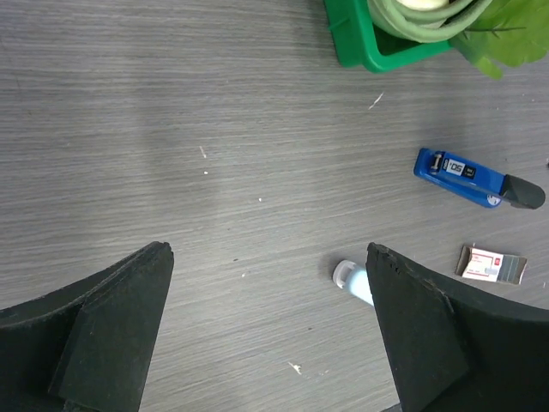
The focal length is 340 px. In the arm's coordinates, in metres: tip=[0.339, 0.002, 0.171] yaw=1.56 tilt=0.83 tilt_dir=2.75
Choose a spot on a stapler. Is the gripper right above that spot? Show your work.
Stapler: pixel (485, 186)
Where the gripper would land: (202, 208)
Offset right in the picture ≈ 0.295 m
Offset up in the picture ≈ 0.015 m
Picture right, in the arm's axes = (cos(yaw), sin(yaw)) = (cos(1.56), sin(1.56)) = (0.011, 1.000)
Picture up, in the arm's axes = (-sin(yaw), cos(yaw)) = (-1.000, 0.011)
Move = offset right * picture right + offset up * picture up = 0.295 * (0.011, 1.000) + 0.015 * (-1.000, 0.011) = (-0.012, 0.295) m
New position = tip + move = (0.339, 0.002) + (-0.012, 0.295) = (0.327, 0.297) m
Length of the move = sqrt((-0.012)^2 + 0.295^2) = 0.295 m
Lined up (within 0.02 m)? 0.295 >= 0.02, so no
